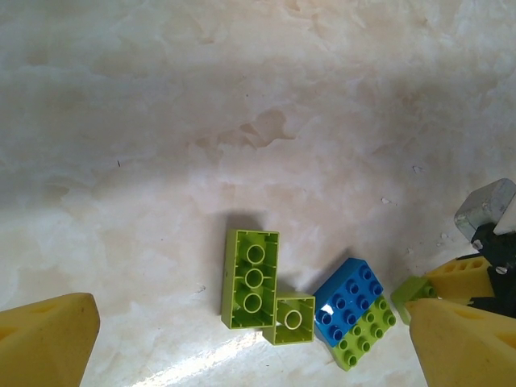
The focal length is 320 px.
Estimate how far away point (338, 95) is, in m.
0.274
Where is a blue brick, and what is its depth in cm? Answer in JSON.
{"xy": [349, 300], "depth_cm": 24.1}
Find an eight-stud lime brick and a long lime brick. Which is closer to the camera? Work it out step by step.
Eight-stud lime brick: pixel (364, 332), depth: about 25.4 cm
Long lime brick: pixel (251, 278), depth: about 21.8 cm
Compare the depths: 21.8 < 25.4
Closer: long lime brick
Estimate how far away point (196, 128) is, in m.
0.224
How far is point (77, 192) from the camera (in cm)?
19.4
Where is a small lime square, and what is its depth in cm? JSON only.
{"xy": [290, 319], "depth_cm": 22.4}
